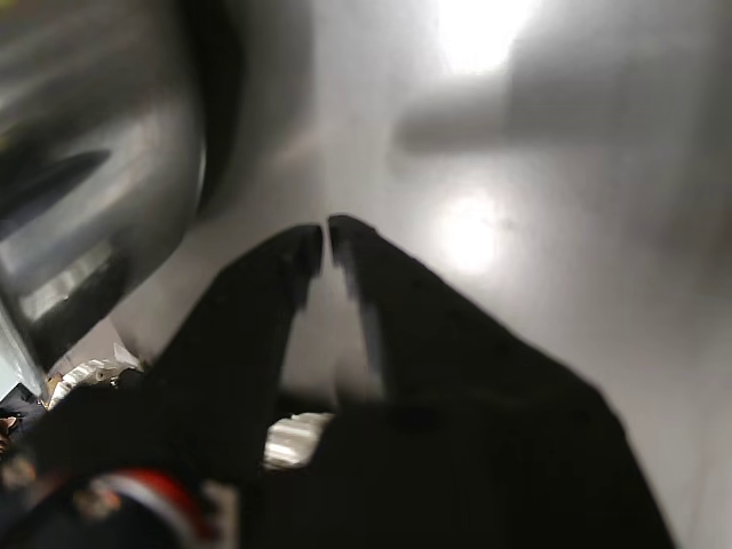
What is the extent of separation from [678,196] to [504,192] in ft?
0.16

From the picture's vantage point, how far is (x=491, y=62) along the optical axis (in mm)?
107

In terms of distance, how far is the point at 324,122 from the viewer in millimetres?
145

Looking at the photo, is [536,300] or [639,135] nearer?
[639,135]

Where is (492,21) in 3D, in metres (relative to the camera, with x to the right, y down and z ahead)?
(0.033, -0.061, 0.100)

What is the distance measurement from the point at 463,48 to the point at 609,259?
0.222ft

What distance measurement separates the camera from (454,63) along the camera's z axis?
11.2cm

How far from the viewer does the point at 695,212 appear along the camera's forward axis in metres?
0.10

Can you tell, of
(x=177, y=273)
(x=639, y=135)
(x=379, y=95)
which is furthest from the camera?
(x=177, y=273)

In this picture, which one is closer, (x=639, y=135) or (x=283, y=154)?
(x=639, y=135)

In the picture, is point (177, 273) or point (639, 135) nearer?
point (639, 135)

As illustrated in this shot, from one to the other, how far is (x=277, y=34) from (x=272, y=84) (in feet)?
0.06

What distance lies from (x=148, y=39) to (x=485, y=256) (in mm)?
120

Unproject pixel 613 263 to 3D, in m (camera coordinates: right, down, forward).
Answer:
(0.071, -0.004, 0.120)

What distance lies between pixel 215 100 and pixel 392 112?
7.0cm

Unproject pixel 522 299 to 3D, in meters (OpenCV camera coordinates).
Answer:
(0.051, 0.007, 0.145)

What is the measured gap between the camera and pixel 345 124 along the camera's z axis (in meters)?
0.14

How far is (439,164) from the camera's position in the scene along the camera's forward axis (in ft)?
0.44

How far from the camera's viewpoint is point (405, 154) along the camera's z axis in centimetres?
13.8

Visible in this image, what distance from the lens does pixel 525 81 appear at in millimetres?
105

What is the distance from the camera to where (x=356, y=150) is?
0.15 metres

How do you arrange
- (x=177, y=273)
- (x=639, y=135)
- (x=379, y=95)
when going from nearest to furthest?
(x=639, y=135) → (x=379, y=95) → (x=177, y=273)

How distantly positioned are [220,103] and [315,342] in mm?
111
